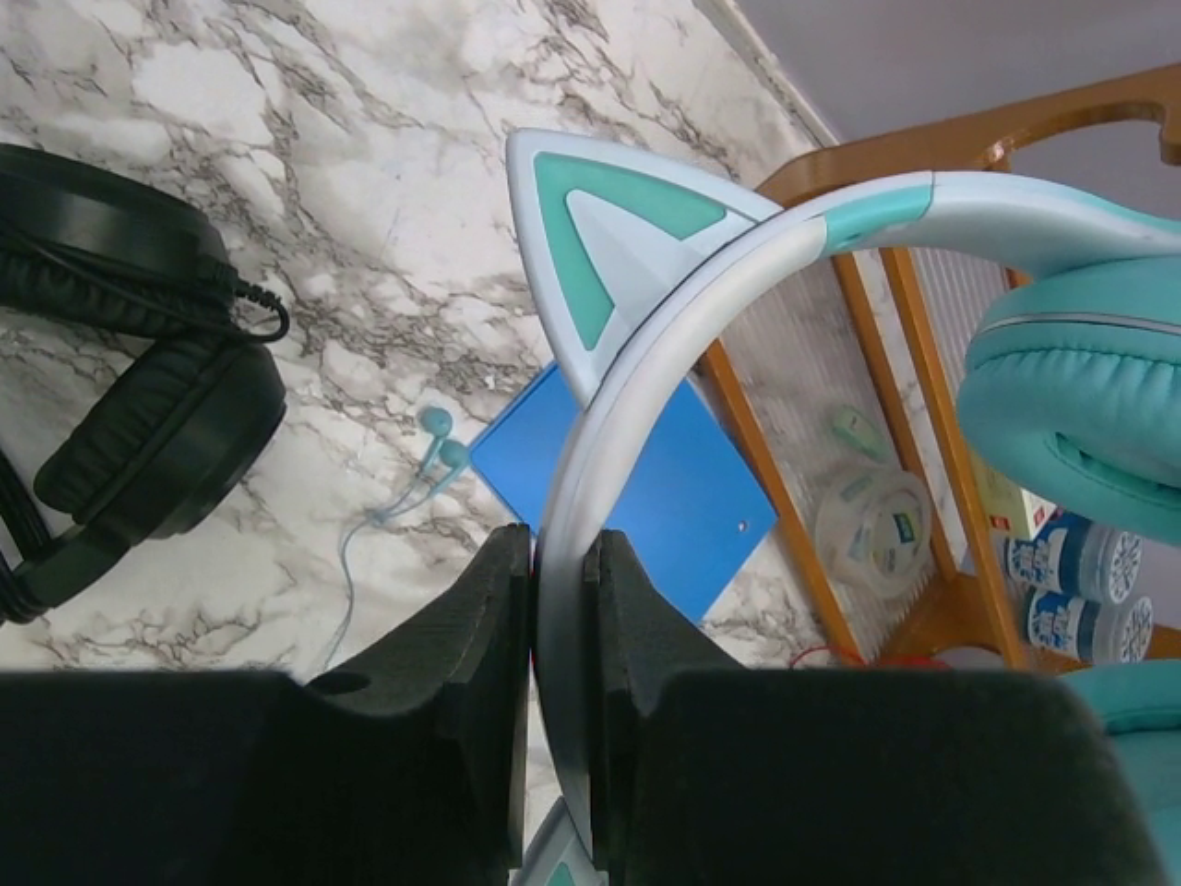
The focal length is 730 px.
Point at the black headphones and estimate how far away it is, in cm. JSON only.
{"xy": [100, 250], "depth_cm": 23.9}
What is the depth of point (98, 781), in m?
0.03
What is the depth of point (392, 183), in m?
0.39
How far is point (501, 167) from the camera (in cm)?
42.9
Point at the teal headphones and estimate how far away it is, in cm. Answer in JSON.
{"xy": [646, 250], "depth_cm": 13.8}
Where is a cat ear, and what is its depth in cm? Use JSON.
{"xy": [617, 222], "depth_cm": 13.8}
